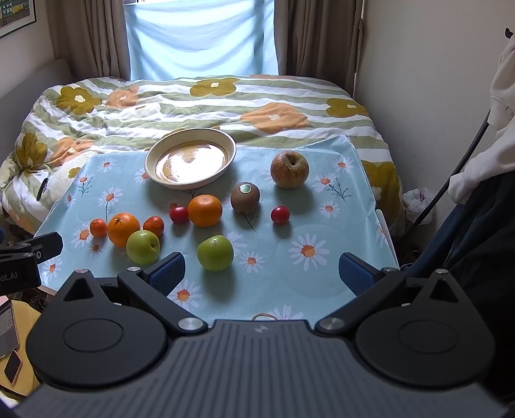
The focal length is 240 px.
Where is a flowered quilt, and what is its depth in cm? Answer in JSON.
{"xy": [209, 100], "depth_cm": 111.2}
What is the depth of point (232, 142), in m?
0.51
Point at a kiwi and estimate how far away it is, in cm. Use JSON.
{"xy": [245, 197], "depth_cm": 40.2}
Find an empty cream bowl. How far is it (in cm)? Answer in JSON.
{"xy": [191, 159], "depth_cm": 50.9}
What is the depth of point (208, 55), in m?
1.47
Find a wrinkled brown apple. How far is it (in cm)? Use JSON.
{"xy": [289, 169], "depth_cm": 41.8}
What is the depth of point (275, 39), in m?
1.32
